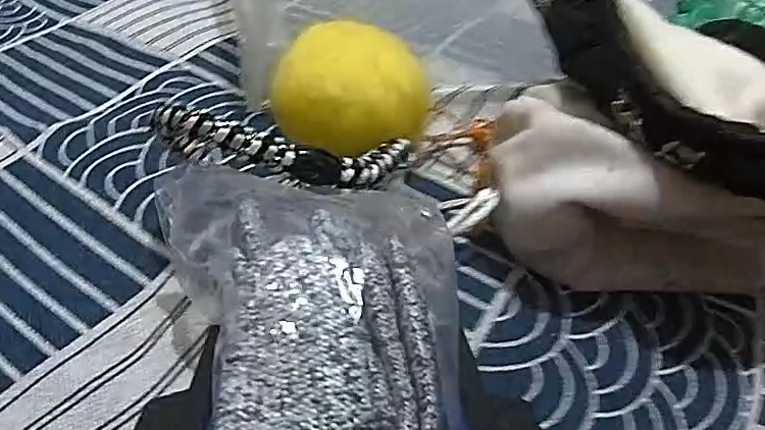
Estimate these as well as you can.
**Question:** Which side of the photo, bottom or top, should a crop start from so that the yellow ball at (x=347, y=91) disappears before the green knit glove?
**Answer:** Bottom

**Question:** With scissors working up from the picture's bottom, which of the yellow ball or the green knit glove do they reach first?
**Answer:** The yellow ball

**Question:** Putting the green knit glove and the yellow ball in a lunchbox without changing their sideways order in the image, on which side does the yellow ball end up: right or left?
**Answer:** Left

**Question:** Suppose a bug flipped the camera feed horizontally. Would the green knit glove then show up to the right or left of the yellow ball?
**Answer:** Left

